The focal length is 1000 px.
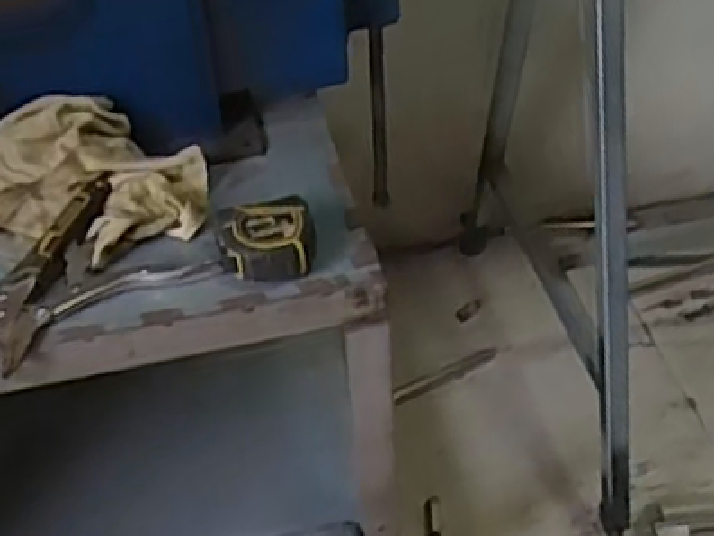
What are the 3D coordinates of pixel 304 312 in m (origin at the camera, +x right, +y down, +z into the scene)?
(-0.044, 0.037, 0.838)

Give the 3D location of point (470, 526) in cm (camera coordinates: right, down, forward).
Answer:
(14.5, 33.0, 128.9)

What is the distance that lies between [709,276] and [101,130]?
3.641 feet

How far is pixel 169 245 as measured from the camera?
865 mm

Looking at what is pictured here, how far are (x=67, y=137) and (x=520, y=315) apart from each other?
889 mm

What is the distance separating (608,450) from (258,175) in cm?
53.1

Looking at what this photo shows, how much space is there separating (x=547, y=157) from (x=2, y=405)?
78.9cm

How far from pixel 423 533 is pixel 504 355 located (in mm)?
354

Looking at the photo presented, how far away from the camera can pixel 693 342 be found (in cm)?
147.7

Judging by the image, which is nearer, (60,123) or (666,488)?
(60,123)

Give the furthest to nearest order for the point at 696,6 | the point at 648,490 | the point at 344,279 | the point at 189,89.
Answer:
the point at 696,6 → the point at 648,490 → the point at 189,89 → the point at 344,279

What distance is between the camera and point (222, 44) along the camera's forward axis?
3.087 ft

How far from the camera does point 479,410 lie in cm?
145.9

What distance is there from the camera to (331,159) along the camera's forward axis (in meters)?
0.951

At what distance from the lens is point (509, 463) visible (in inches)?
52.81

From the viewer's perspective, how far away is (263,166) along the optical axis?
0.949 metres

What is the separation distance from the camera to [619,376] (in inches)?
43.74

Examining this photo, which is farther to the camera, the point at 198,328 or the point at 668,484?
the point at 668,484

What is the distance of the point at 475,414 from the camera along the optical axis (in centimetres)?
145.5

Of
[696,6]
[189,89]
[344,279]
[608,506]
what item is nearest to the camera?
[344,279]

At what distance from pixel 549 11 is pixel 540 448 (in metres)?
0.590

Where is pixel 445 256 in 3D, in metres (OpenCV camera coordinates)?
(0.140, -0.019, 1.599)

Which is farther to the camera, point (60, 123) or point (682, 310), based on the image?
point (682, 310)
